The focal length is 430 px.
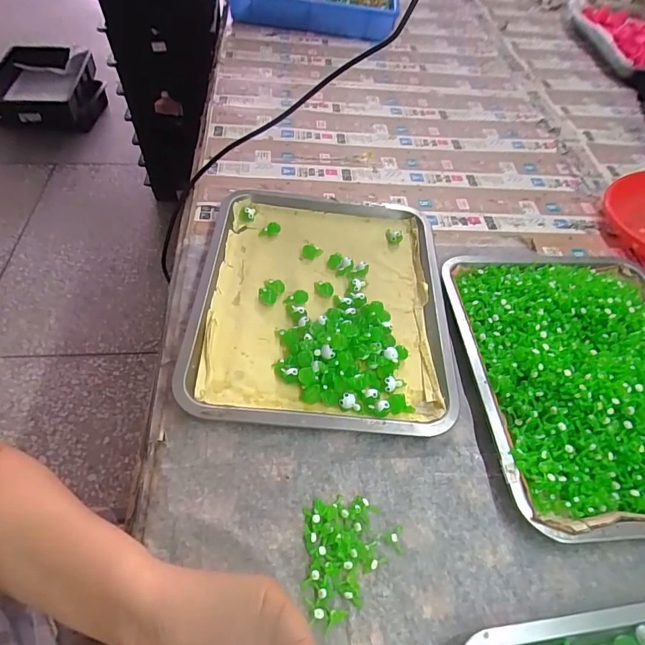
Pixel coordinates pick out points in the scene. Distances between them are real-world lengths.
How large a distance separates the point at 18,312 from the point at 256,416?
4.229 feet

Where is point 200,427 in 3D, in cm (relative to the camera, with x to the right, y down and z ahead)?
(-10.7, 9.3, 37.7)

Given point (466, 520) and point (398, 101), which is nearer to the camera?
point (466, 520)

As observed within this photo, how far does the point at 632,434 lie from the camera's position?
0.361 meters

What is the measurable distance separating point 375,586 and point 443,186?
0.519m

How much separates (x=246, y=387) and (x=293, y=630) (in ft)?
0.689

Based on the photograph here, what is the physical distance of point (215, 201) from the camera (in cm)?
56.0

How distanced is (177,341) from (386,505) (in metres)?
0.251

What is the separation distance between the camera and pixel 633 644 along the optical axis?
298mm

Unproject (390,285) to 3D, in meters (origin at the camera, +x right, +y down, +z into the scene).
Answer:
(0.080, -0.043, 0.505)

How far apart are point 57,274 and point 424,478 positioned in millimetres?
1444

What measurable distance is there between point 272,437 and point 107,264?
1.293 m

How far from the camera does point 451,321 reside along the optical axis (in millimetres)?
458

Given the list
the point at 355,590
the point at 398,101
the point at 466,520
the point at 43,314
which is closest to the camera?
the point at 355,590

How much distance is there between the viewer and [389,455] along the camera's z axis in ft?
1.250

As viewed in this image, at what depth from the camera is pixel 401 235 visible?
538 millimetres

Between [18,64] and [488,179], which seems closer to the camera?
[488,179]

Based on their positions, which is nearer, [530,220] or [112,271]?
[530,220]

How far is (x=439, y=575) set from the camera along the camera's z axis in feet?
1.083

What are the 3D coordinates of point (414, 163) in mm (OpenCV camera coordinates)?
(141, -242, 655)

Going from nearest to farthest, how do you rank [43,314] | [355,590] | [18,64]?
[355,590] < [43,314] < [18,64]

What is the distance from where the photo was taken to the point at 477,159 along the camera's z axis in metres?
0.671

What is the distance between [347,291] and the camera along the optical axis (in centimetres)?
48.5
